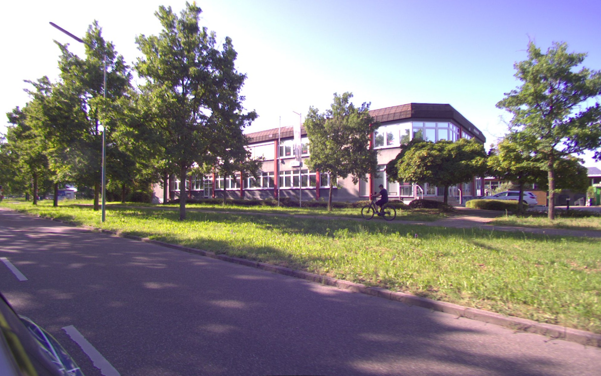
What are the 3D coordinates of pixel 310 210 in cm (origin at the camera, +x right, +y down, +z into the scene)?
(113, 173, 2398)

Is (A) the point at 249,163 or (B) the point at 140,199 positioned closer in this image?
(A) the point at 249,163

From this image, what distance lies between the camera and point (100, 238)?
11.3m

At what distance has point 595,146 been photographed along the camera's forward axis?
12.7 m

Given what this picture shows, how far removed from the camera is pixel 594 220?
13.5 meters

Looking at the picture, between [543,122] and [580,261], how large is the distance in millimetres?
8770

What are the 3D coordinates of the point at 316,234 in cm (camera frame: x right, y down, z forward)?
(71, 156, 1052)

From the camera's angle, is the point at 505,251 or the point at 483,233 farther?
the point at 483,233

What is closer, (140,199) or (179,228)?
(179,228)

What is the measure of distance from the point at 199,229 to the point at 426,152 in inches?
487

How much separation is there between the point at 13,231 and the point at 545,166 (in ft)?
78.0

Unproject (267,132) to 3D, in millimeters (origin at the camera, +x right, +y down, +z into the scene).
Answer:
(-3362, -6269, 37027)

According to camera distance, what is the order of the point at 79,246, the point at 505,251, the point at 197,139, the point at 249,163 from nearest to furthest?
the point at 505,251
the point at 79,246
the point at 197,139
the point at 249,163

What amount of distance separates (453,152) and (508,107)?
389 cm

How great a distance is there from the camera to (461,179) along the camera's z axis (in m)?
19.4

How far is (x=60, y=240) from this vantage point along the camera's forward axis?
1044cm

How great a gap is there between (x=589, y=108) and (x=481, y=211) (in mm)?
7655

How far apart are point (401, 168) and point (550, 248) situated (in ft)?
34.6

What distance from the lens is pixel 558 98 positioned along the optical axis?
13407 millimetres

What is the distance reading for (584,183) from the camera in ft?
50.2

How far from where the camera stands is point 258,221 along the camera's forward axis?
14.7 metres

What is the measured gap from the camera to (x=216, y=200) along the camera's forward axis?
35.3 metres

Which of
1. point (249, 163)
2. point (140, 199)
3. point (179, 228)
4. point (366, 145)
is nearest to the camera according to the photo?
point (179, 228)
